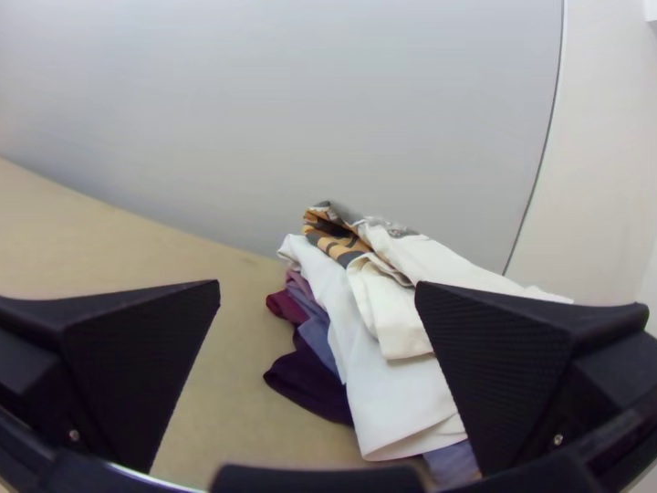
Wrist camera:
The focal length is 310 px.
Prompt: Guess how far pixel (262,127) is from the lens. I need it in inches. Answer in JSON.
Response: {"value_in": 21.7}

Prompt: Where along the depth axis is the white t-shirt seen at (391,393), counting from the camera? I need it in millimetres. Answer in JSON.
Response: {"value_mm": 219}

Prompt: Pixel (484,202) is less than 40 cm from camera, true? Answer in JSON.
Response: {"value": false}

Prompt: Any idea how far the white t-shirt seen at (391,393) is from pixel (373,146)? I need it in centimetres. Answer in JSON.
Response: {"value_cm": 47.8}

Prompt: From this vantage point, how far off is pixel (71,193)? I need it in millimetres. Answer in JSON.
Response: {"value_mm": 480}

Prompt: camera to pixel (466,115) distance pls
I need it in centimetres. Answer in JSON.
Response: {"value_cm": 58.4}

